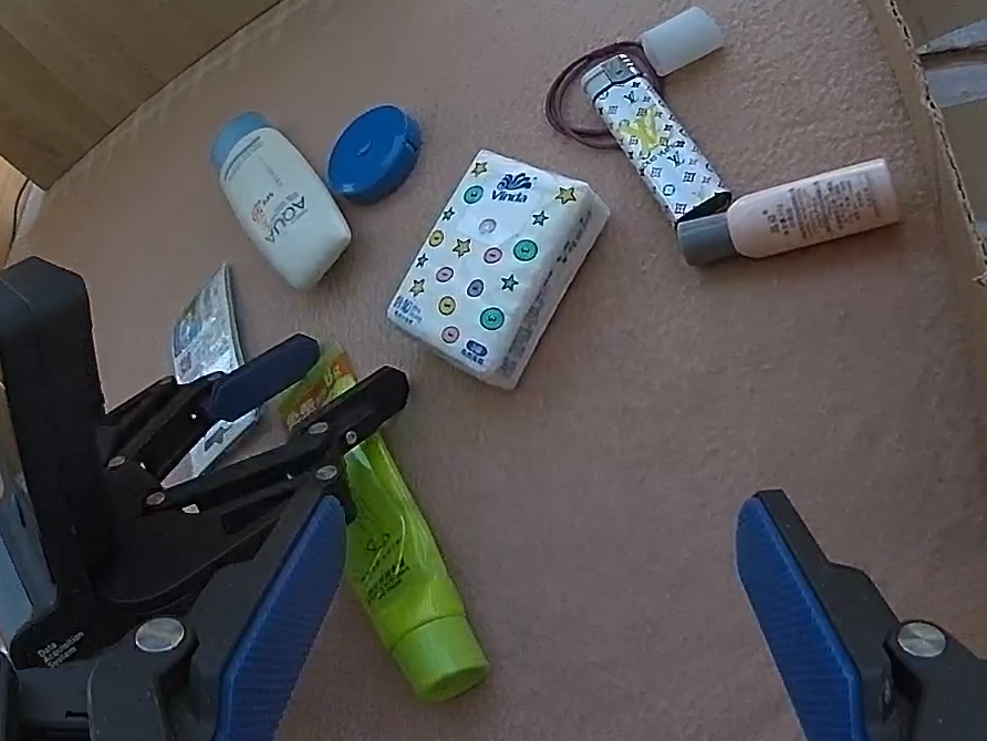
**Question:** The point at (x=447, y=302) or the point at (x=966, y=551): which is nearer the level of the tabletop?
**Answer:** the point at (x=966, y=551)

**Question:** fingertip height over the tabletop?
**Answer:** 8.4 centimeters

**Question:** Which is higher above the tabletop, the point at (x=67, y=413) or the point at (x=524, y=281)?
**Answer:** the point at (x=67, y=413)

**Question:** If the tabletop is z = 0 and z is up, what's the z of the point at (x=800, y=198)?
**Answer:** 2.0 centimeters

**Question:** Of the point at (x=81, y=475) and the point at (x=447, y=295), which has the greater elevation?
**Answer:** the point at (x=81, y=475)

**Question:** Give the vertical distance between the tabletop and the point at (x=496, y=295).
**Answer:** 2.7 centimeters

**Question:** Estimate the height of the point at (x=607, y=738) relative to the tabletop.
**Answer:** 0.0 centimeters

